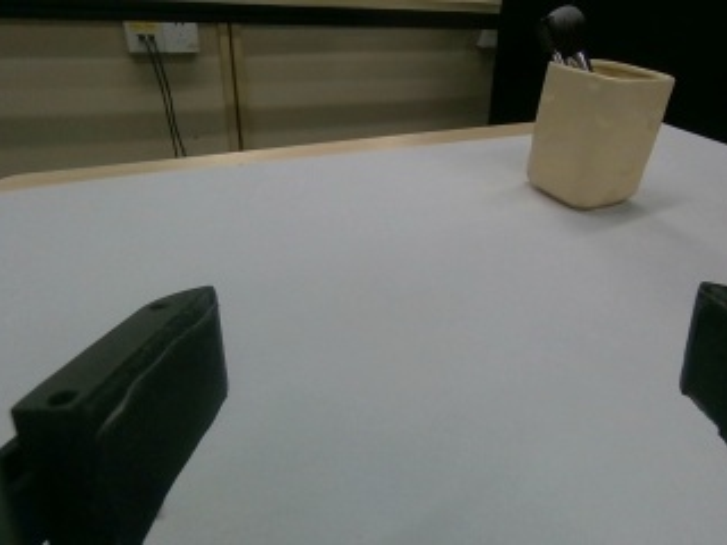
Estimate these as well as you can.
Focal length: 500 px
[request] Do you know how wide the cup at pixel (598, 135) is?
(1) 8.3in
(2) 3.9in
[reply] 2
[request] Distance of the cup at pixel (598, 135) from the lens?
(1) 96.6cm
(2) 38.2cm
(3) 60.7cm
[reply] 2
